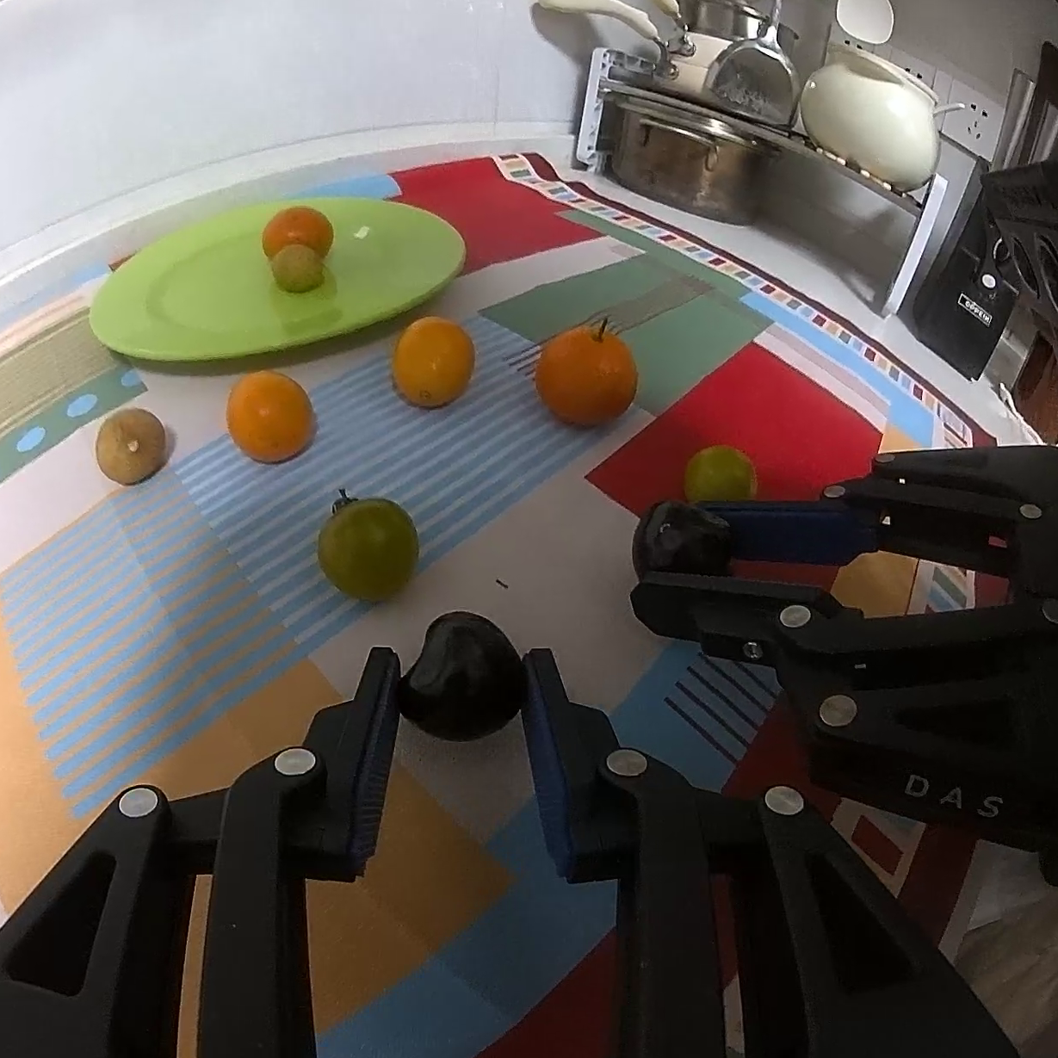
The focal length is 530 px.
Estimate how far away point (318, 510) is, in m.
0.170
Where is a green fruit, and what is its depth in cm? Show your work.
Pixel: (368, 541)
Endpoints: (358, 598), (377, 498)
Apparent span = sqrt((377 - 358)^2 + (598 - 498)^2) = 102 px
True span: about 2.8 cm
Distance = focal length * true span / apparent span = 530 * 2.8 / 102 = 14.5 cm
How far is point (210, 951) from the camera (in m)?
0.040
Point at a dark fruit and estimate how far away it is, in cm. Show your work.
Pixel: (463, 689)
Endpoints: (439, 737), (496, 626)
Apparent span = sqrt((496 - 439)^2 + (737 - 626)^2) = 125 px
True span: about 2.7 cm
Distance = focal length * true span / apparent span = 530 * 2.7 / 125 = 11.4 cm
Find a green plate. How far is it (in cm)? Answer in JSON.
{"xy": [195, 296], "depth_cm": 25.3}
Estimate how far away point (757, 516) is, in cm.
13.3
